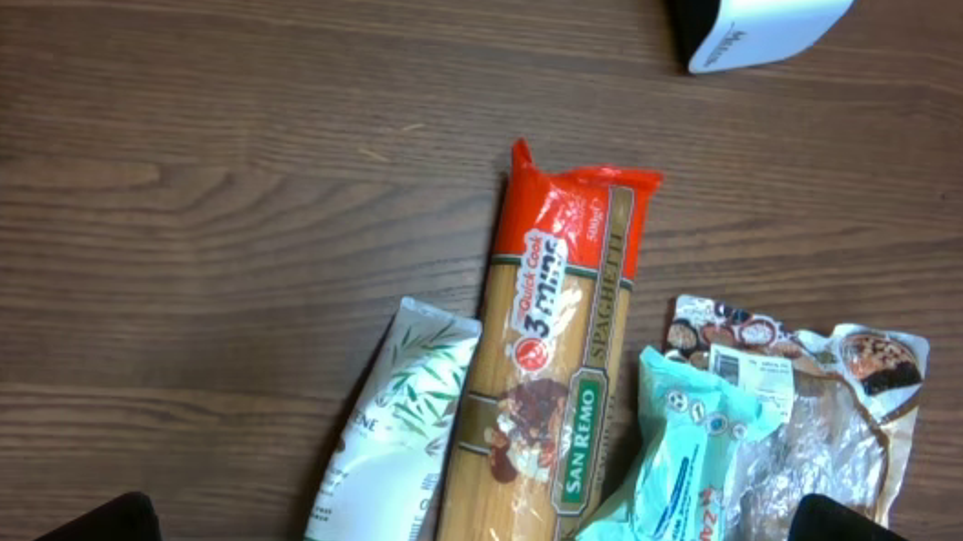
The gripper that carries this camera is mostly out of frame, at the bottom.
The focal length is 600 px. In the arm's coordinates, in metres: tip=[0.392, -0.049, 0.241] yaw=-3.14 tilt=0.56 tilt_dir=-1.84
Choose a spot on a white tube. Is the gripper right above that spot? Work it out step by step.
White tube: at (382, 472)
Spot straight below the gripper: (394, 418)
Offset right in the picture ≈ -0.005 m
Offset up in the picture ≈ -0.028 m
Picture right, in the arm's axes = (cos(yaw), sin(yaw)) = (cos(-3.14), sin(-3.14)) = (-1.000, -0.002)
Picture up, in the arm's axes = (-sin(yaw), cos(yaw)) = (0.002, -1.000)
Move = offset right × picture right + offset up × picture up = -0.005 × (-1.000, -0.002) + (-0.028) × (0.002, -1.000) = (0.005, 0.028) m
New position = tip + move = (0.392, -0.049) + (0.005, 0.028) = (0.397, -0.021) m
Length of the move = √(0.005² + 0.028²) = 0.028 m
Lined up (within 0.02 m)? 0.028 ≥ 0.02, so no
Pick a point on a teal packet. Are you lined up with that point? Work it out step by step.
Teal packet: at (655, 529)
Spot straight below the gripper: (394, 418)
Offset right in the picture ≈ 0.137 m
Offset up in the picture ≈ -0.058 m
Picture right, in the arm's axes = (cos(yaw), sin(yaw)) = (cos(-3.14), sin(-3.14)) = (-1.000, -0.002)
Picture up, in the arm's axes = (-sin(yaw), cos(yaw)) = (0.002, -1.000)
Move = offset right × picture right + offset up × picture up = 0.137 × (-1.000, -0.002) + (-0.058) × (0.002, -1.000) = (-0.137, 0.058) m
New position = tip + move = (0.392, -0.049) + (-0.137, 0.058) = (0.255, 0.009) m
Length of the move = √((-0.137)² + 0.058²) = 0.149 m
Lined up (within 0.02 m)? 0.149 ≥ 0.02, so no
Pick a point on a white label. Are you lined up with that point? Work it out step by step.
White label: at (761, 373)
Spot straight below the gripper: (394, 418)
Offset right in the picture ≈ 0.217 m
Offset up in the picture ≈ 0.024 m
Picture right, in the arm's axes = (cos(yaw), sin(yaw)) = (cos(-3.14), sin(-3.14)) = (-1.000, -0.002)
Picture up, in the arm's axes = (-sin(yaw), cos(yaw)) = (0.002, -1.000)
Move = offset right × picture right + offset up × picture up = 0.217 × (-1.000, -0.002) + 0.024 × (0.002, -1.000) = (-0.217, -0.024) m
New position = tip + move = (0.392, -0.049) + (-0.217, -0.024) = (0.175, -0.073) m
Length of the move = √((-0.217)² + (-0.024)²) = 0.218 m
Lined up (within 0.02 m)? 0.218 ≥ 0.02, so no
